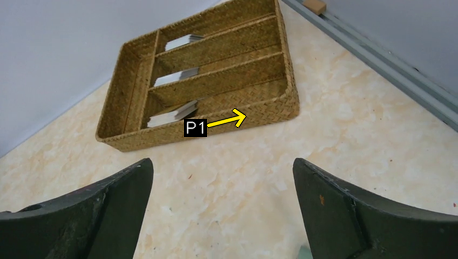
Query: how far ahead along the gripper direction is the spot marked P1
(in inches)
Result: 6.2 inches
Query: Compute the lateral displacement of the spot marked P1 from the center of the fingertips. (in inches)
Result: right by 1.0 inches
